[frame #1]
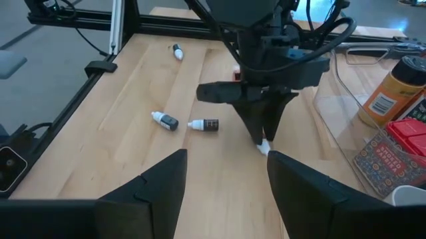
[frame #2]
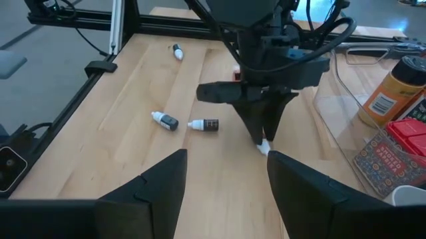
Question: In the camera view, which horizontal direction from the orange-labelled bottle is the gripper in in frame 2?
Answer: left

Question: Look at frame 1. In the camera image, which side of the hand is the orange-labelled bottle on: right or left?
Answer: right

